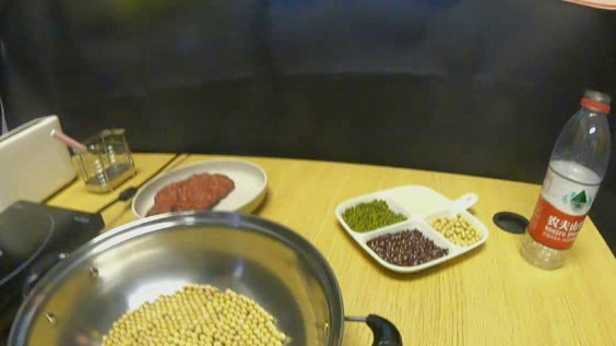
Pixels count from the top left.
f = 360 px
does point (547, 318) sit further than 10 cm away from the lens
yes
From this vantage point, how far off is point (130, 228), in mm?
roughly 318 mm
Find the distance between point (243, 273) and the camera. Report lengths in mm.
roughly 307 mm
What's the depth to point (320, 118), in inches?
roughly 24.9 in
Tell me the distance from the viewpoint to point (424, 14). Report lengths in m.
roughly 0.506 m
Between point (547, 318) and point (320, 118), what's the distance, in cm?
roughly 50.8 cm
